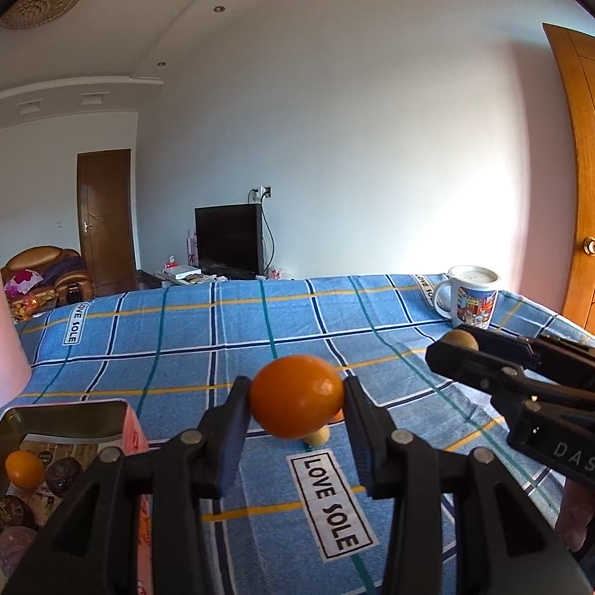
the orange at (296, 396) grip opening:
0.04 meters
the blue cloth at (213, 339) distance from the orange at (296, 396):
0.29 meters
